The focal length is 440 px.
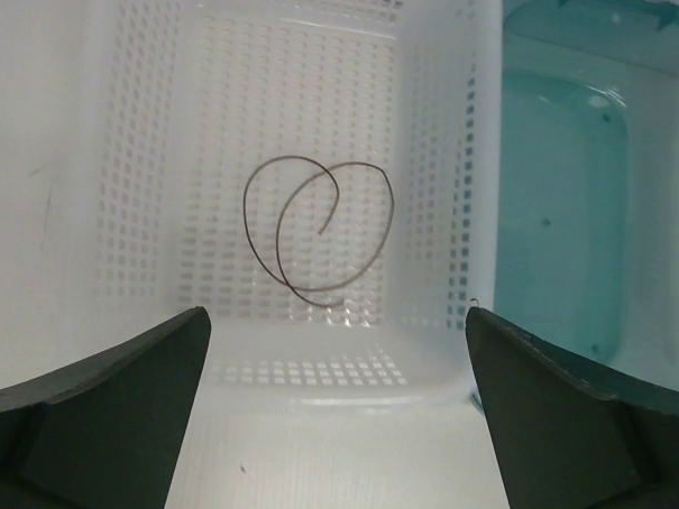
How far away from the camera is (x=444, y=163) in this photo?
335mm

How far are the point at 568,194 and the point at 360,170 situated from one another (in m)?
0.209

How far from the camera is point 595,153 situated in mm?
437

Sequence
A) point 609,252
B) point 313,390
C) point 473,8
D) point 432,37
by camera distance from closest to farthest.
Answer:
1. point 313,390
2. point 473,8
3. point 432,37
4. point 609,252

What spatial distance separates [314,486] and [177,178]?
0.921ft

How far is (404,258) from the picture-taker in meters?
0.371

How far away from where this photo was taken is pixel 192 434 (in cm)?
34.6

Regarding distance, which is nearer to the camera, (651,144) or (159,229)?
(159,229)

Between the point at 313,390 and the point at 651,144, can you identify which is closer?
the point at 313,390

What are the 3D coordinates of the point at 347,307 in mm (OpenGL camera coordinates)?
(4, -46, -373)

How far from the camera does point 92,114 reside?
0.260 m

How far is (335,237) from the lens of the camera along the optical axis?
14.84 inches

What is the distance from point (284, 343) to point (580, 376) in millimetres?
294

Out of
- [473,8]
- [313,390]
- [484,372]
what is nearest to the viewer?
[484,372]

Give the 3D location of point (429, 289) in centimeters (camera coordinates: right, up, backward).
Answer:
(6.7, -2.8, -33.9)

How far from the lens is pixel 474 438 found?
38.9 cm

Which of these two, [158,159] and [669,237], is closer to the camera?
[158,159]

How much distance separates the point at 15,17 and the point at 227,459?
15.66 inches

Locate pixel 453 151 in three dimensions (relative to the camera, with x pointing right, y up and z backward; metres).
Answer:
(0.083, 0.075, -0.327)

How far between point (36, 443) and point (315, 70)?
0.375 metres

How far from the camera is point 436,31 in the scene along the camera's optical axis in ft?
1.153

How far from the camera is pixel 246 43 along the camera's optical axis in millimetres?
378

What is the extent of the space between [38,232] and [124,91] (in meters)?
0.142
